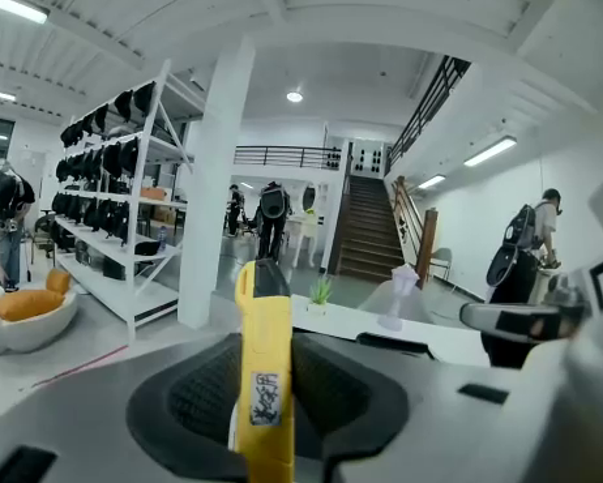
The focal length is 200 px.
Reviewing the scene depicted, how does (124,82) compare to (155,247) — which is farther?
(124,82)

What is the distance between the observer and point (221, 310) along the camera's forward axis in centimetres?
158.4

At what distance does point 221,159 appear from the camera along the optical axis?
1.408 m

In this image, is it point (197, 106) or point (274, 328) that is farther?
point (197, 106)

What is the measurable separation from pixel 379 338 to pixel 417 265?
125.67 inches

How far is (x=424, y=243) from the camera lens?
115.45 inches

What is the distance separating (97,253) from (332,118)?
322.67 inches

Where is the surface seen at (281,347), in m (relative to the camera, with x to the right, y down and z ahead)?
(-0.009, 0.056, 0.096)

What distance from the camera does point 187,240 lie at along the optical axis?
4.600 feet

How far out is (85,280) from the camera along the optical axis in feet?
3.960

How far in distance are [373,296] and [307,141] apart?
7.451m

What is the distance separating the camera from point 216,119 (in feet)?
4.312

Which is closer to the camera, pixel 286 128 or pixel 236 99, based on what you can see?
pixel 236 99

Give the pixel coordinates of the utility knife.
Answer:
(268,406)

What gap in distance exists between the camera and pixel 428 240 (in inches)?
114.68

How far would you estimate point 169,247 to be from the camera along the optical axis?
57.31 inches

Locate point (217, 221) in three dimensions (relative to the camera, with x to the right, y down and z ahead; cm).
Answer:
(-69.0, -16.9, 151.6)

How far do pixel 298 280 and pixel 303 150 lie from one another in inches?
236.56
